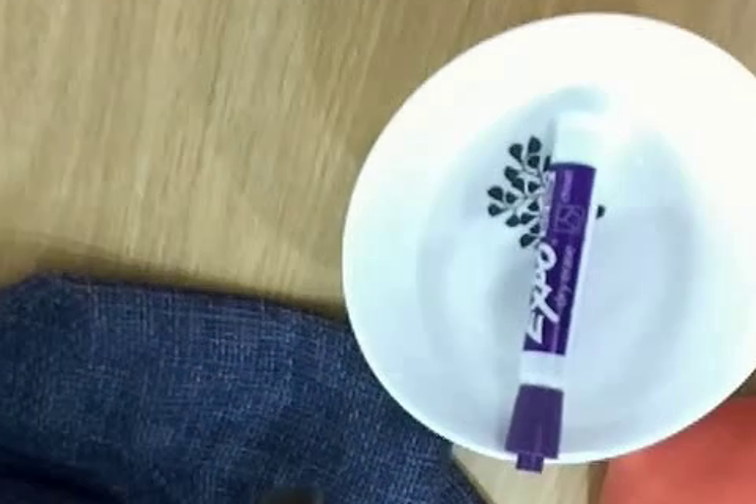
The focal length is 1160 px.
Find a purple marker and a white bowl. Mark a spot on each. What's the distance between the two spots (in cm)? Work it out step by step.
Purple marker: at (559, 262), depth ≈ 36.6 cm
White bowl: at (711, 254), depth ≈ 39.3 cm
Gap in the image plane ≈ 5.5 cm
Depth gap = 39.3 − 36.6 = 2.7 cm
Distance = √(gap in the image plane² + depth gap²) = √(5.5² + 2.7²) = 6.1 cm
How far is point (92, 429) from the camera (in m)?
0.437
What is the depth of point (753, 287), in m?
0.380
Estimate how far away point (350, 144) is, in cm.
39.6
